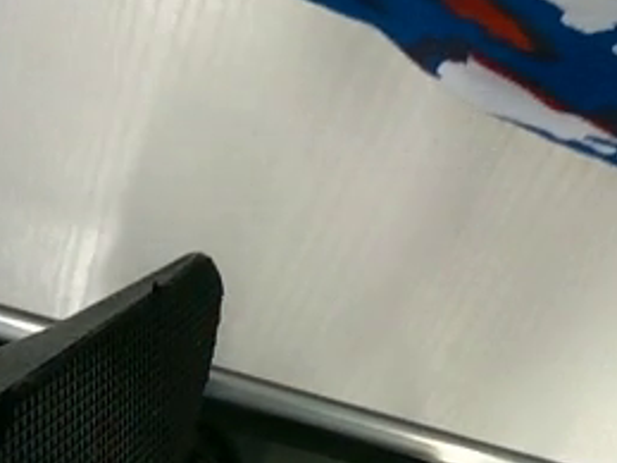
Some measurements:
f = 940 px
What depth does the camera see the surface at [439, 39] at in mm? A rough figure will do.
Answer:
Approx. 232 mm.
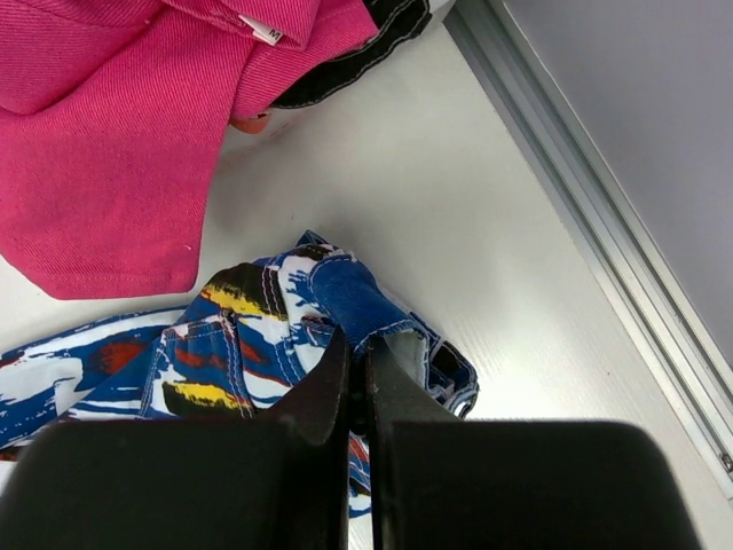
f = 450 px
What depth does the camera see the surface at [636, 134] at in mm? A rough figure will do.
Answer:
Approx. 322 mm.
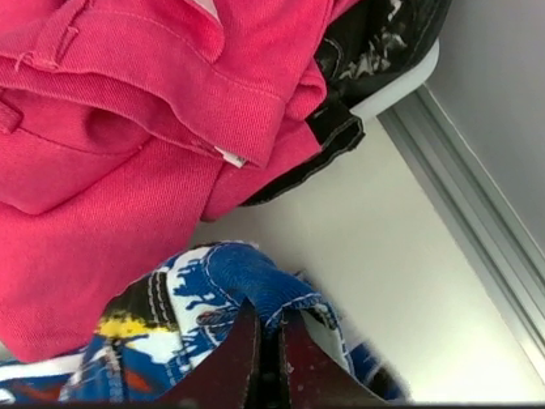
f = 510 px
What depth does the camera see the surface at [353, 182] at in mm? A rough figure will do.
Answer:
Approx. 446 mm.
